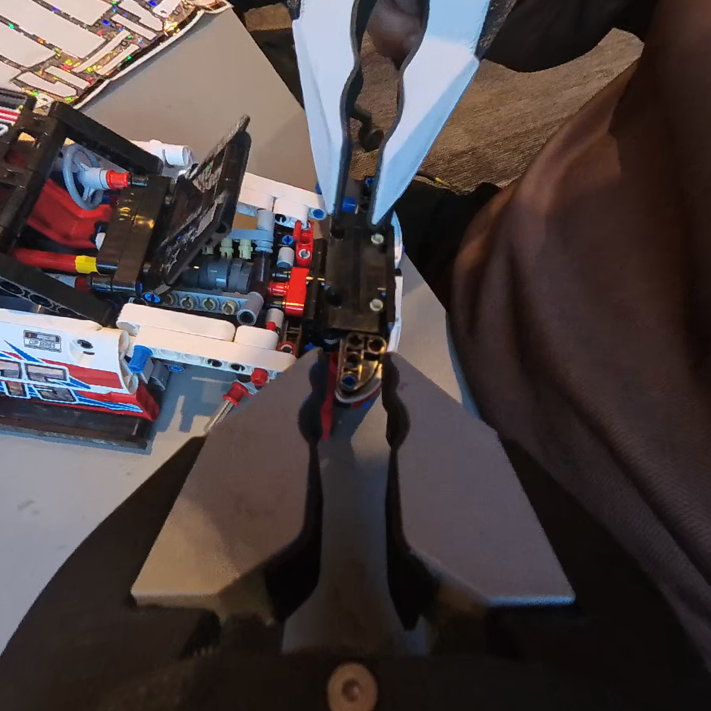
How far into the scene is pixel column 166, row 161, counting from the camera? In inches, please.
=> around 7.3 inches
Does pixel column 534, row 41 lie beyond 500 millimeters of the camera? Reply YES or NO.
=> NO
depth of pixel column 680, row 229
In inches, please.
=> around 5.7 inches
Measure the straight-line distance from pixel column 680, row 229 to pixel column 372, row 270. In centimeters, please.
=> around 10.5 centimeters
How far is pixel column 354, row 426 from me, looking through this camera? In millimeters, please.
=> around 186 millimeters
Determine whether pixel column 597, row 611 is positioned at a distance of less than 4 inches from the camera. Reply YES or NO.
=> YES
